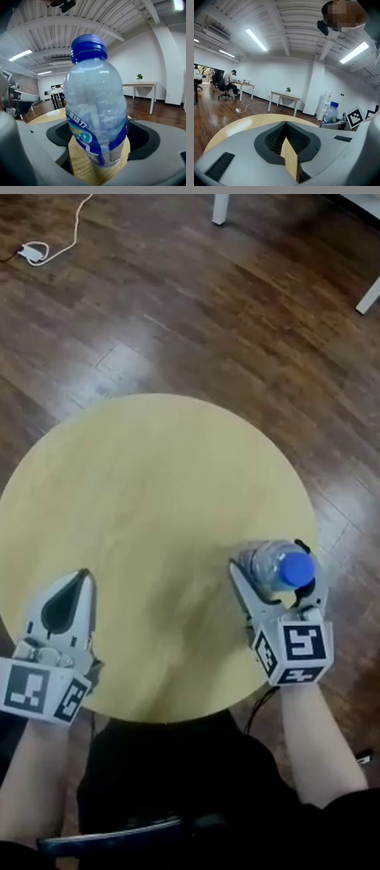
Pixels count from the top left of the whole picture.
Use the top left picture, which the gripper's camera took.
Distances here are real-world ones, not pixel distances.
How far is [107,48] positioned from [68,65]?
11.194 feet

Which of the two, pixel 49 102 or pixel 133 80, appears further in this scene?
pixel 49 102

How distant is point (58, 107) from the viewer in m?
2.453

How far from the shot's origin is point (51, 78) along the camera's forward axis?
13.976ft

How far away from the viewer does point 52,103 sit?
3233 mm

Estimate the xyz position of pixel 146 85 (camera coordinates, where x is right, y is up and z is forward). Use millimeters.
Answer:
(1099, 150, 827)

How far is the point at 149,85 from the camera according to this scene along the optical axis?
77.0cm

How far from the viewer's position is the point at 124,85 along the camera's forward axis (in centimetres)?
132.5

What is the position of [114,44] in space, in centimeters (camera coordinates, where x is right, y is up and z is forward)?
(97.1, 240.8, 206.1)

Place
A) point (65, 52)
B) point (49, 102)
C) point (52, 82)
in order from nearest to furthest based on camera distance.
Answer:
point (65, 52) < point (49, 102) < point (52, 82)

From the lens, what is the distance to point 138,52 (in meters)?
1.314

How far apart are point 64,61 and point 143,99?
179.62 inches

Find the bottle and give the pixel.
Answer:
(94,116)

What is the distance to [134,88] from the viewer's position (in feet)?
6.314

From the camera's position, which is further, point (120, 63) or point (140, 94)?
point (120, 63)

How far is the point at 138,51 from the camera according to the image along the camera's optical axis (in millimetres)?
1307

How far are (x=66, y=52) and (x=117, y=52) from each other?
2434 millimetres

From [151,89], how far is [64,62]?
15.224 feet
